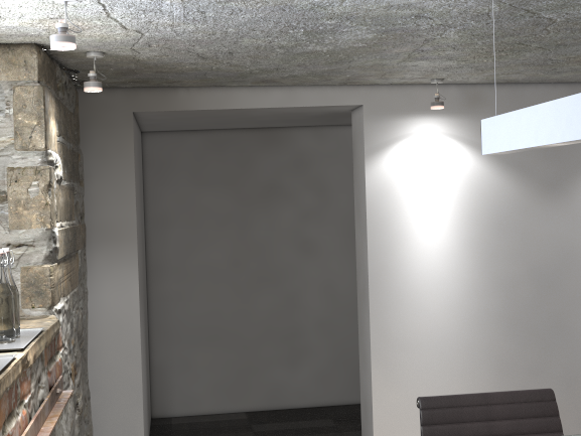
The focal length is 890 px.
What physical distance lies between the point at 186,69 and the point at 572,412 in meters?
3.03

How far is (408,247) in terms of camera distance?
5.14 meters

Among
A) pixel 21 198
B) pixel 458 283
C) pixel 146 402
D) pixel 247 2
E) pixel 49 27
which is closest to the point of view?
pixel 247 2

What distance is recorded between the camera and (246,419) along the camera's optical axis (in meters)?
6.19

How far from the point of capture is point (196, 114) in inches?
205

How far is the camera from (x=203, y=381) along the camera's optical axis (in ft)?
20.9

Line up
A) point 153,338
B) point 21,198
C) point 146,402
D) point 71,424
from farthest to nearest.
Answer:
point 153,338
point 146,402
point 71,424
point 21,198

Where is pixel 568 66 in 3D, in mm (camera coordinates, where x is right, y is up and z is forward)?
(1449, 787, 4600)

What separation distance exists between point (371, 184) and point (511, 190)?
84 centimetres

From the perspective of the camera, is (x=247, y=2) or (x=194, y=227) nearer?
(x=247, y=2)

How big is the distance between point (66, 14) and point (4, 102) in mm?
890

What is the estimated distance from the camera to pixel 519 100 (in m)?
5.22

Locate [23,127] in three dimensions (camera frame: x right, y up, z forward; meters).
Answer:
(-1.04, 0.35, 3.51)

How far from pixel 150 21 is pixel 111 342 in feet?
7.48

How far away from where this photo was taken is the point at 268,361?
21.1 ft

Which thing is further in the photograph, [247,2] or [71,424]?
[71,424]

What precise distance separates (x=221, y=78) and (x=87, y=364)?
1693mm

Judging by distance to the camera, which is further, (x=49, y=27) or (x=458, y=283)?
(x=458, y=283)

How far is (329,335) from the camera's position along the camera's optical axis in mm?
6477

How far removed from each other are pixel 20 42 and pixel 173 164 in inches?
111

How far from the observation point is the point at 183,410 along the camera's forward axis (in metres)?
6.35

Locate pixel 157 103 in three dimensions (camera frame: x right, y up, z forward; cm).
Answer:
(-73, 63, 494)

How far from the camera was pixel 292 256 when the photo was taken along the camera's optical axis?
6432 millimetres
